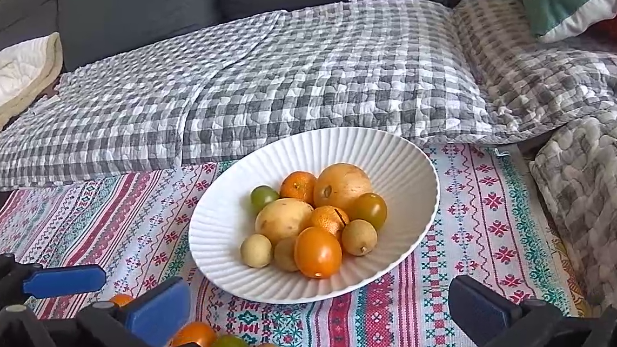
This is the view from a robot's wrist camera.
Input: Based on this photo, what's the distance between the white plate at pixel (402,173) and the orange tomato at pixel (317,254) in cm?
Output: Approximately 12.0 centimetres.
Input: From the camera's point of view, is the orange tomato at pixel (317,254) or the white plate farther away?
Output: The white plate.
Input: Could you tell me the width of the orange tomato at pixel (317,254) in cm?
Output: Approximately 3.2 centimetres.
